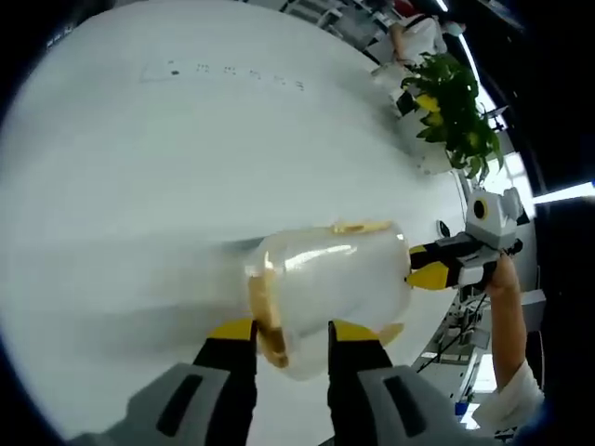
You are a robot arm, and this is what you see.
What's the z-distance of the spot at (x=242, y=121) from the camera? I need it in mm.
205 millimetres.
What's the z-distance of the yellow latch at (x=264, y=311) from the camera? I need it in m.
0.103 metres.
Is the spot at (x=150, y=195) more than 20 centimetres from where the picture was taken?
No.
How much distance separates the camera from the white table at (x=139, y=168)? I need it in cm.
13.8 centimetres.
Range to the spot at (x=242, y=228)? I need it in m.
0.184 metres.
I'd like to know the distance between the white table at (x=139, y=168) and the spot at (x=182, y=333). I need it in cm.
15.7 centimetres.
